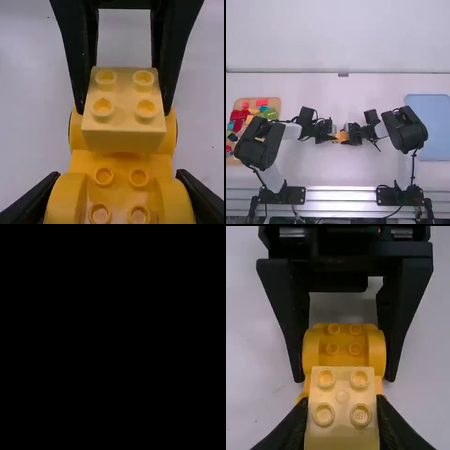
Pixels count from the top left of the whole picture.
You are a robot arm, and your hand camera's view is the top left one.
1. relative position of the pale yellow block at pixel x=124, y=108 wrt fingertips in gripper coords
0 centimetres to the right, 4 centimetres up and 0 centimetres back
